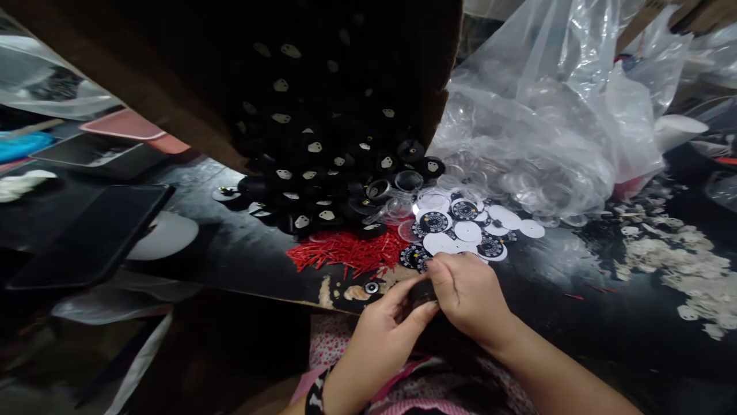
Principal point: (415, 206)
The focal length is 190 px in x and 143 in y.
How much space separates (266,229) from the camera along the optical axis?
0.294 m

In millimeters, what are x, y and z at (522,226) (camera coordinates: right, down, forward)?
(191, 47, 331)

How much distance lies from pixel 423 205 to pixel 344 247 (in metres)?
0.152

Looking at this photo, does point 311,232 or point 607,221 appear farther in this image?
point 607,221

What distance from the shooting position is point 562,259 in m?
0.299

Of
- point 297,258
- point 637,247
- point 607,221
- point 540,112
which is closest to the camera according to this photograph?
point 297,258

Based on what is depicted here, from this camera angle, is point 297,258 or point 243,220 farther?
point 243,220

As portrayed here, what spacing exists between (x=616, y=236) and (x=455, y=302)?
350 mm

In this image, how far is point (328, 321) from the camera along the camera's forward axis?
0.312 meters

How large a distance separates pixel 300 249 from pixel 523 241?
35.4cm

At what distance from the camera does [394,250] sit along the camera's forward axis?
27.7cm

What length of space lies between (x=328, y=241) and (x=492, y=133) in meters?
0.415

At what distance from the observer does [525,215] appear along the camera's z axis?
343mm

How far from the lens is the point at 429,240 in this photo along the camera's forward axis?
11.31 inches

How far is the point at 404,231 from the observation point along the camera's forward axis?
297 mm

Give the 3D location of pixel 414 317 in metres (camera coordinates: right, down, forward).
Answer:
(-0.001, 0.143, 0.178)

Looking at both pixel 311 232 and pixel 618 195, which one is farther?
pixel 618 195

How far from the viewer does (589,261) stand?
0.300m

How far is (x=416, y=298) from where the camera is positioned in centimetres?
20.5

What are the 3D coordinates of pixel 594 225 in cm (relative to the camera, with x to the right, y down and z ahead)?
(31.7, 4.6, 32.8)

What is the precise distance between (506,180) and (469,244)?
0.529 feet

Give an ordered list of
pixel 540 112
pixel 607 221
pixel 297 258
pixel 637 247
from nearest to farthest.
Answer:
pixel 297 258 < pixel 637 247 < pixel 607 221 < pixel 540 112

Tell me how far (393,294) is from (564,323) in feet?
0.802
